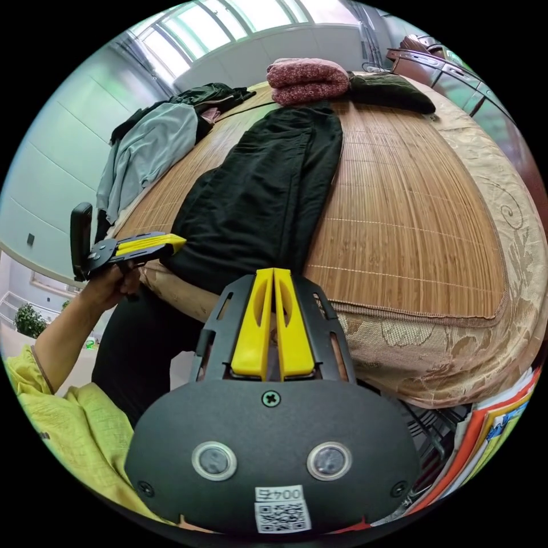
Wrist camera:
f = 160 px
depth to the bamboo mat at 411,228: 0.155 m
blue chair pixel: not in frame
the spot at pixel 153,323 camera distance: 0.329 m
